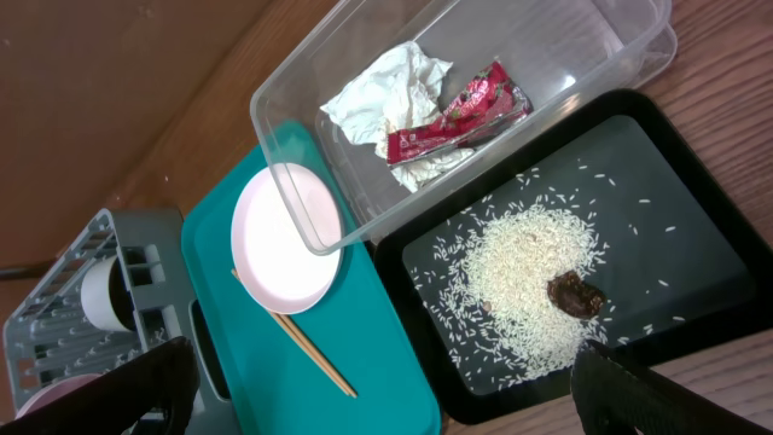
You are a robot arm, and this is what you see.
Operator: fingertips to the crinkled red wrapper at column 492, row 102, forward component along the gripper's pointing direction only? Tell me briefly.
Robot: Close to 11.4 in.
Operator: Left or right of the gripper: the crinkled red wrapper? Answer in a sentence.
Robot: I'm going with right.
Operator: In the image, to point at the crinkled red wrapper, up or down for the end effector? Tell me briefly.
Robot: Up.
